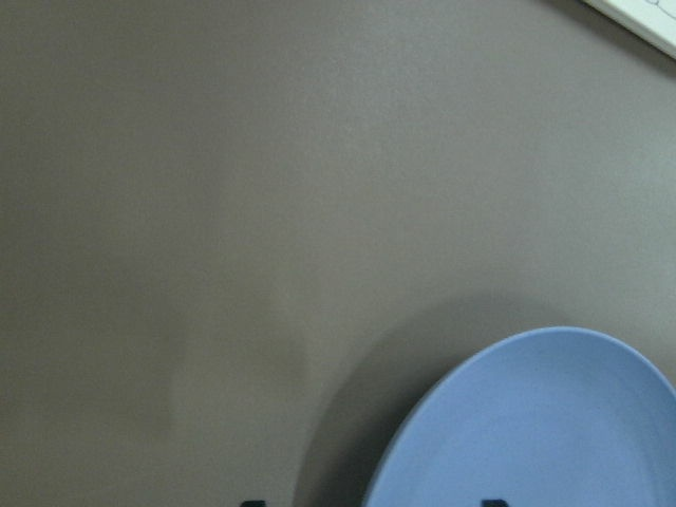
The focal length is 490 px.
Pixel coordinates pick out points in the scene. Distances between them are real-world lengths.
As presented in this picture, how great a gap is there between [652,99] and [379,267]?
0.23 meters

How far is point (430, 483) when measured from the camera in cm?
22.6

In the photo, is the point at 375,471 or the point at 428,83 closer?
the point at 375,471

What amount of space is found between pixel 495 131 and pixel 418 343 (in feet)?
0.40

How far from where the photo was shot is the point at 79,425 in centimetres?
17.9

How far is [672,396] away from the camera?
27.5cm

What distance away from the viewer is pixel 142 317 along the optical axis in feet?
0.62

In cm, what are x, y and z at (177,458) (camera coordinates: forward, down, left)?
(19.0, 7.9, 6.2)

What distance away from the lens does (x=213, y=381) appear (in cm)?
19.8

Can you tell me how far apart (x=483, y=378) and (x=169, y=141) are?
6.99 inches

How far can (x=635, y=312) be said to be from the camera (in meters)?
0.29

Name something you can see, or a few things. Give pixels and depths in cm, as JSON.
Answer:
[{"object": "periwinkle-blue plate", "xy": [549, 424], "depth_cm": 25.8}]

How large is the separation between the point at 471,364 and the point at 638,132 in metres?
0.20

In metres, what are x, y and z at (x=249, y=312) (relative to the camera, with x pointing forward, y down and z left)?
(0.206, 0.024, 0.037)

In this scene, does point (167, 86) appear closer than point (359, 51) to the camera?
Yes

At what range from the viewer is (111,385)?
18.4cm

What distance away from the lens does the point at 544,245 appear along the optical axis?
0.27m

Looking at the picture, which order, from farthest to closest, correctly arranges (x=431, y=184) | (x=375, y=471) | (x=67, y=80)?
(x=431, y=184) → (x=375, y=471) → (x=67, y=80)
